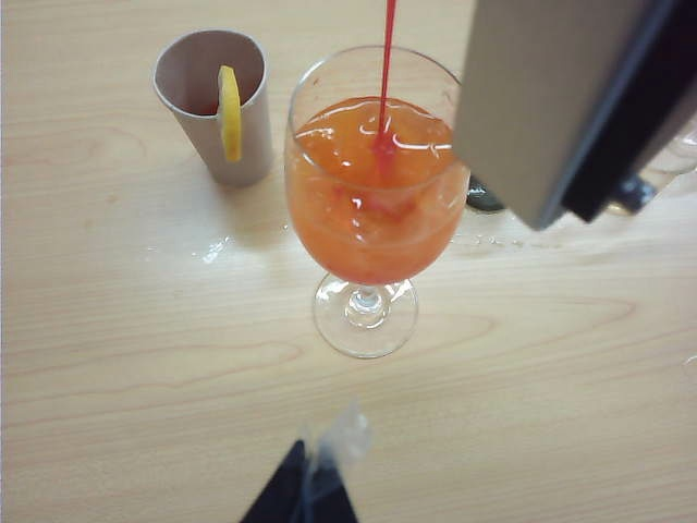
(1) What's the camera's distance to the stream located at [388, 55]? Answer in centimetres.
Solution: 19
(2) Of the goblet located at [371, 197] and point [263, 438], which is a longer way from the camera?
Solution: point [263, 438]
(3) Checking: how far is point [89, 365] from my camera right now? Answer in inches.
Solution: 13
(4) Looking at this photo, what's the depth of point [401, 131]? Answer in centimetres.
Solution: 19
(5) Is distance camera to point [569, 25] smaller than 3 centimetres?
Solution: No.
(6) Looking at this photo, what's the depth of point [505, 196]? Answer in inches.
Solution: 3
